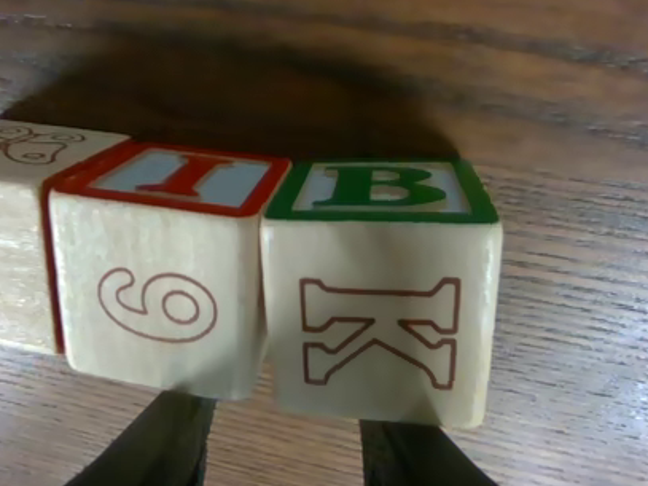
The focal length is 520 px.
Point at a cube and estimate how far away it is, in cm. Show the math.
Location: (379, 227)
Edges: (265, 293), (495, 293)
Size in pixels = 495 - 265 = 230 px
True size ≈ 2.9 cm
Distance from the camera = focal length × true size / size in pixels = 520 × 2.9 / 230 = 6.6 cm
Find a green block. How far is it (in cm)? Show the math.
Location: (390, 190)
Edges: (279, 188), (485, 192)
Size in pixels = √((485 - 279)² + (192 - 188)²) = 206 px
True size ≈ 2.9 cm
Distance from the camera = focal length × true size / size in pixels = 520 × 2.9 / 206 = 7.3 cm
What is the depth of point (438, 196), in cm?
7.1
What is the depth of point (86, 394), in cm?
12.4
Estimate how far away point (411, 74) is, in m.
0.085
